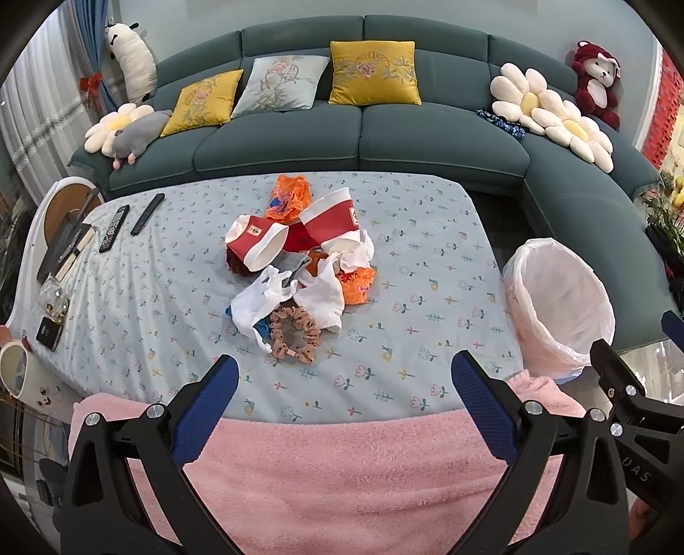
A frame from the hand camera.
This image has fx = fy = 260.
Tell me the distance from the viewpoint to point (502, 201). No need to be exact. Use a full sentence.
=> Relative to the camera, point (502, 201) sits at a depth of 113 centimeters.
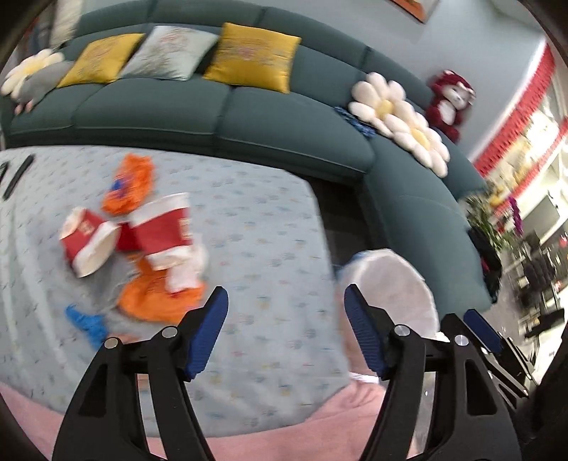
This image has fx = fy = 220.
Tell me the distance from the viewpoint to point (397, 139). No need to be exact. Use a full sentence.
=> Relative to the camera, point (397, 139) sits at a depth of 107 centimeters.
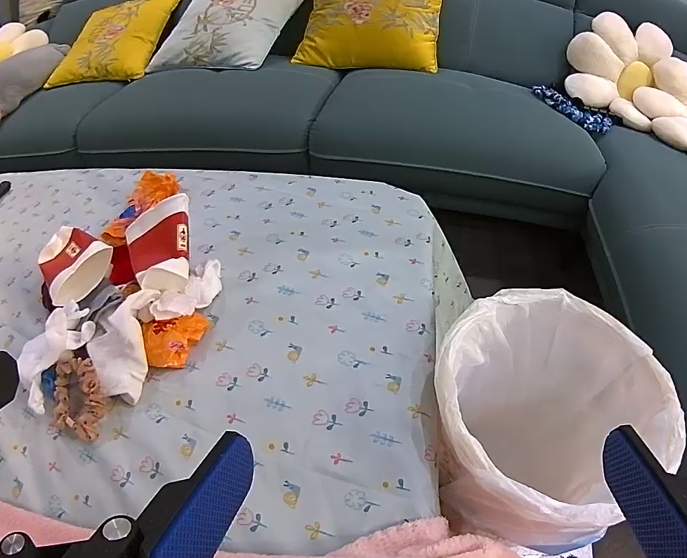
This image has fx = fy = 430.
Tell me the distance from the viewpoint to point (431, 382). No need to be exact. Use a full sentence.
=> Relative to the camera, point (431, 382) sits at a depth of 38 centimeters.
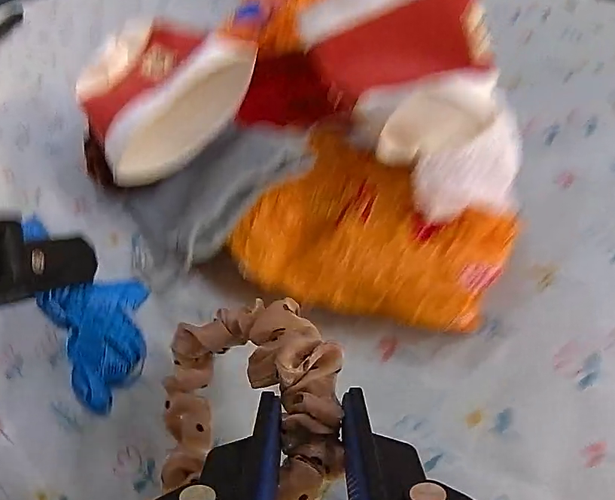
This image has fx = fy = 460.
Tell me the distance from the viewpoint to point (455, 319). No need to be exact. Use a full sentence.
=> Relative to the camera, point (455, 319) sits at a depth of 17 centimeters.
